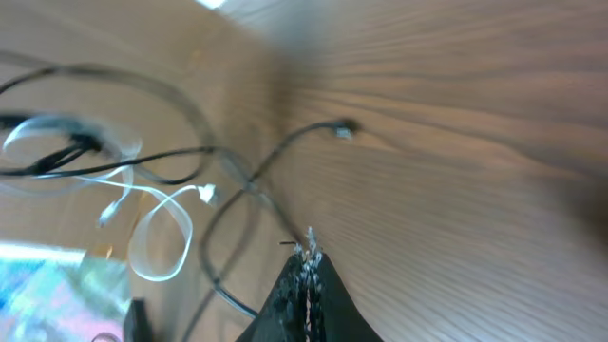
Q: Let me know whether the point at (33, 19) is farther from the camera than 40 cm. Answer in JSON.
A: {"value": true}
